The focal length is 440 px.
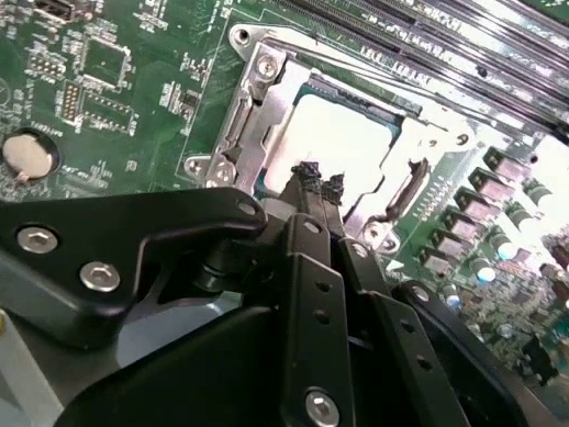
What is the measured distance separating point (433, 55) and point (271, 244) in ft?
0.319

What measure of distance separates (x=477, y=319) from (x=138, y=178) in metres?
0.180

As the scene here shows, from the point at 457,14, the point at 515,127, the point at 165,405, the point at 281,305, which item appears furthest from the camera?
the point at 515,127

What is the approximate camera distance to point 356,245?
0.126 meters

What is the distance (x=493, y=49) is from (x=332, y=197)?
78 millimetres

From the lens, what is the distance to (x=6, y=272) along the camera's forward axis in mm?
66

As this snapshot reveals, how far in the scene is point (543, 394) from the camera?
0.723ft

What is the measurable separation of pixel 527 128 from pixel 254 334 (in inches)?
5.79

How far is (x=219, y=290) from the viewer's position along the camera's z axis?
4.26 inches

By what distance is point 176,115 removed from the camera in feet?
0.573

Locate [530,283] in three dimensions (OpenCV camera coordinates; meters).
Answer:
(0.118, 0.034, 0.210)

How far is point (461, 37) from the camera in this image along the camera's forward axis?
0.508 feet

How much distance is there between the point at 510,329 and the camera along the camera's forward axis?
0.224m

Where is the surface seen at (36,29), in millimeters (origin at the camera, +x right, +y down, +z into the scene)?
(-92, -68, 160)

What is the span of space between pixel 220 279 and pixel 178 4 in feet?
0.341

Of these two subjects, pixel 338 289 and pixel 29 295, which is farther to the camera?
pixel 338 289

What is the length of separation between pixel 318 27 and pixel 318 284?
103 millimetres

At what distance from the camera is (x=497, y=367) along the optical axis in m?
0.100

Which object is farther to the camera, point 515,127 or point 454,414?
point 515,127

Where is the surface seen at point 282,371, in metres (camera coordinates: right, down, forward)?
(0.000, 0.024, 0.065)

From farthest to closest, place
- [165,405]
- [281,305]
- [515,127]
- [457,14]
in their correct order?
[515,127]
[457,14]
[281,305]
[165,405]

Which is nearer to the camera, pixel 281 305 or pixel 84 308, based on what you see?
pixel 84 308

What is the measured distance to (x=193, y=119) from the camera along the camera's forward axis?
17.5cm
